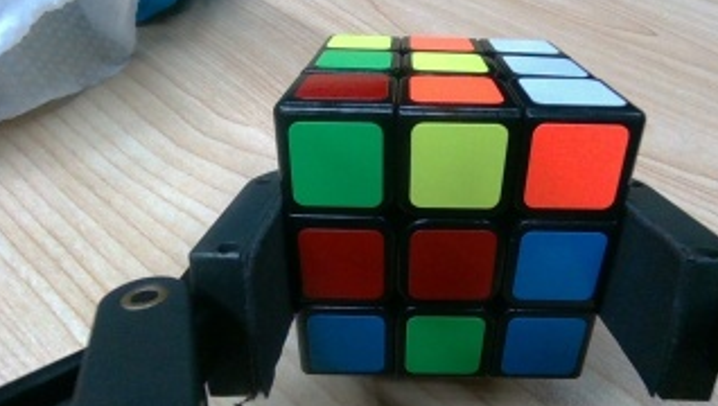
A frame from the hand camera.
Estimate the camera's range to the scrambled puzzle cube @ (457, 213). In centimetres, please.
7.9
Estimate the camera's range to point (375, 217). In centimetres, please.
8.0
how far away is point (109, 86) from the camera in this shot
In centimetres, please.
18.9
